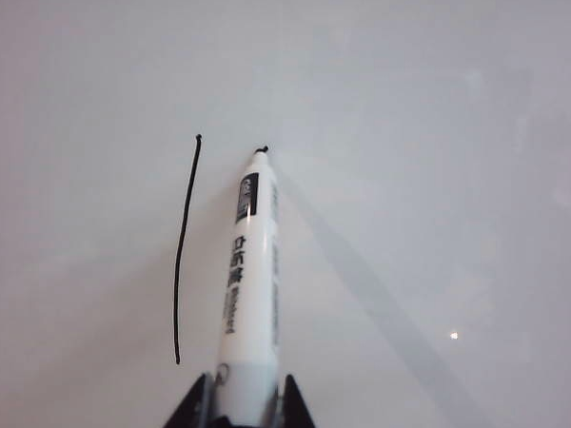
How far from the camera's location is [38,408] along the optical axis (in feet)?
0.97

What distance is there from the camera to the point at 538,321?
17.7 centimetres

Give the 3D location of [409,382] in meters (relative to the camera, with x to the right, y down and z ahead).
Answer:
(0.058, 0.079, 0.203)

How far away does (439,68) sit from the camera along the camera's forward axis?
16.6cm

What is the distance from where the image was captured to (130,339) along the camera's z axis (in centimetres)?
25.4

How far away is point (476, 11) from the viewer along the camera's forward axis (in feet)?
0.52

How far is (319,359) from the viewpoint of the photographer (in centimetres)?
21.6

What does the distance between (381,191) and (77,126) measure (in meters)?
0.16

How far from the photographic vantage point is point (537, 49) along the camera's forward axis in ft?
0.51

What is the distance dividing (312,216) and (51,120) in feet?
0.49

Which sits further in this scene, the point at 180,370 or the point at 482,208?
the point at 180,370

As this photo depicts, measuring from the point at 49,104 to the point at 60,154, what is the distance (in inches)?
1.05

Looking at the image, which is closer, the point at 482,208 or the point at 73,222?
the point at 482,208

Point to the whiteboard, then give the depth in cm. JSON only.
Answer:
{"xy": [435, 132], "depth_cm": 17.2}

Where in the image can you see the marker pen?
[249, 276]

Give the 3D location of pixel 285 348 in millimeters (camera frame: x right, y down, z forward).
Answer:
(0, 69, 220)

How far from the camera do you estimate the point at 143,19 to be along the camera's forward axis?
20.1 cm

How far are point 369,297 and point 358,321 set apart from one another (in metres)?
0.01
